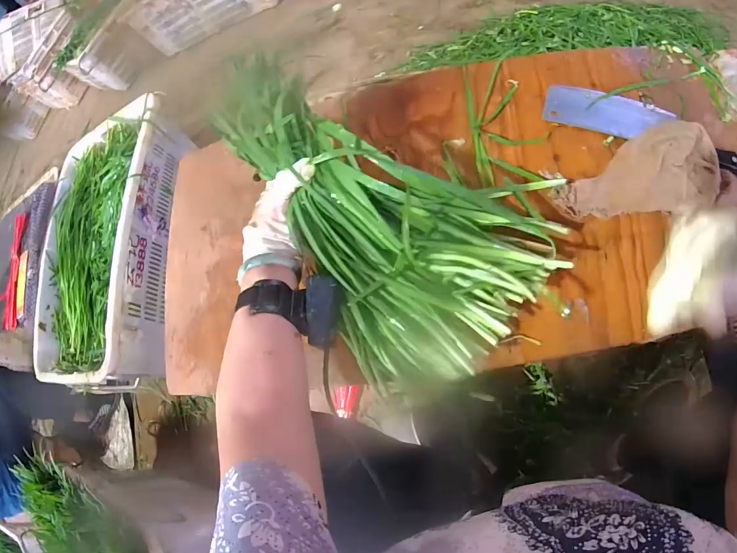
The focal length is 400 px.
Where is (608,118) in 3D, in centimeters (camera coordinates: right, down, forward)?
(28.9, -20.1, 40.7)

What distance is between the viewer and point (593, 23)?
712 millimetres

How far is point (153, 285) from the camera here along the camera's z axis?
80.1 cm

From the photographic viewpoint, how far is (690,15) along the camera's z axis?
73.4 centimetres

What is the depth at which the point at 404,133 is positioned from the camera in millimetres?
496

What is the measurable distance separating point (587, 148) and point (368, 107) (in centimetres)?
29.7

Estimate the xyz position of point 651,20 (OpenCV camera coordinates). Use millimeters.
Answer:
(709, -698, 707)

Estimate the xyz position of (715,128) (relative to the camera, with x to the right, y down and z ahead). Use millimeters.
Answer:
(445, -202, 356)

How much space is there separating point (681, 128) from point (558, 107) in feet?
0.52

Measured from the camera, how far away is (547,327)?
1.271ft

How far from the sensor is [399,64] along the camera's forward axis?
99.8 centimetres

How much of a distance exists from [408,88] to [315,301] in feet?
1.07

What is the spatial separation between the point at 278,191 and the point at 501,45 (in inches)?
30.80

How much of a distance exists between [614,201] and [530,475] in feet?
1.78

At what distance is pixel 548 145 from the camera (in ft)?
1.41

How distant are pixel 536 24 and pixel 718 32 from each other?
0.64 m

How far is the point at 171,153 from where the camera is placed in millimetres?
888

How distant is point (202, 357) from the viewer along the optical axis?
53.4 cm
